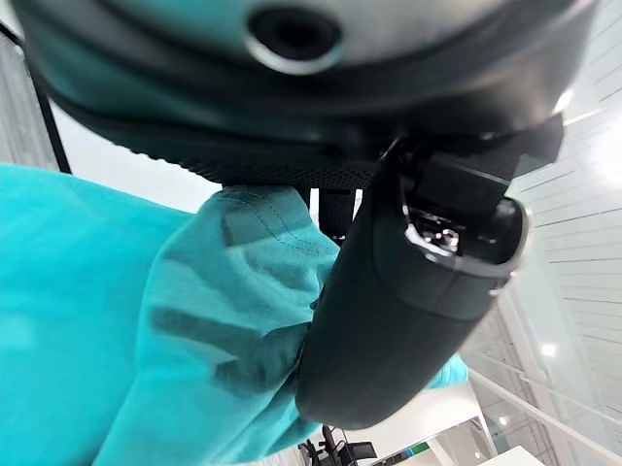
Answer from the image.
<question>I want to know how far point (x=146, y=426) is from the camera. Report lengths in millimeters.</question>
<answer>89</answer>
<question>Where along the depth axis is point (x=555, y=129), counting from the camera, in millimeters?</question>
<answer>62</answer>
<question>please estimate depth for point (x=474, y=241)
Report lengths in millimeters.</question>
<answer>66</answer>
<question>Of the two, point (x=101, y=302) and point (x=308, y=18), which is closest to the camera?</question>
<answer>point (x=308, y=18)</answer>
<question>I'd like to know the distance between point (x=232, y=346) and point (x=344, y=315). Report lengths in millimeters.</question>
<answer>42</answer>
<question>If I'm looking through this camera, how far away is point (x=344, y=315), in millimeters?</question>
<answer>78</answer>
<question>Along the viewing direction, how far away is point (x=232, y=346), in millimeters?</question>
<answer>95</answer>
